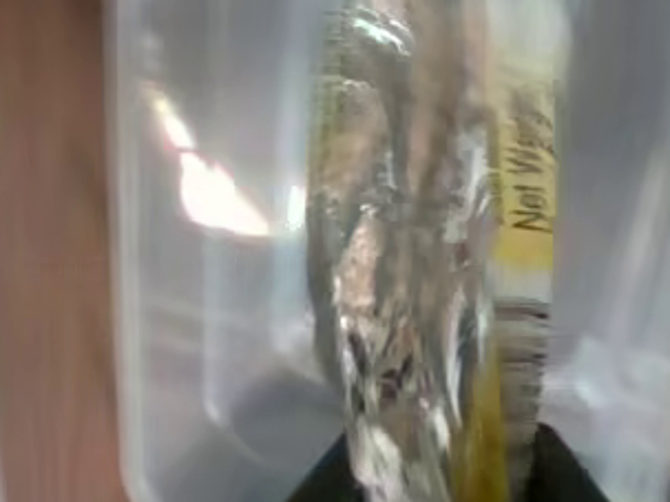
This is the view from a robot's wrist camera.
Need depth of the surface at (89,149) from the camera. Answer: About 0.308m
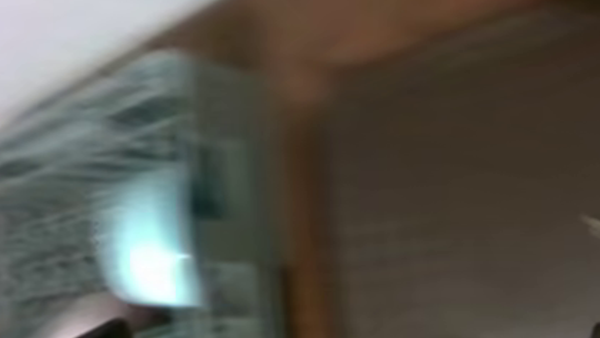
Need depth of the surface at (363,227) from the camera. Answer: About 0.350m
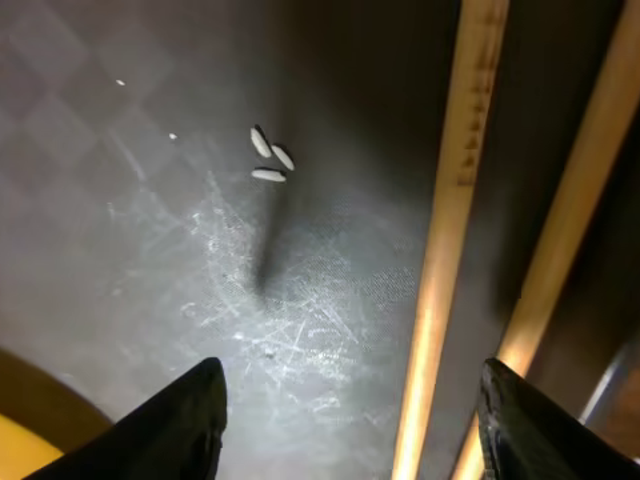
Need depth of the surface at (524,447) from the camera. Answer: About 0.069m
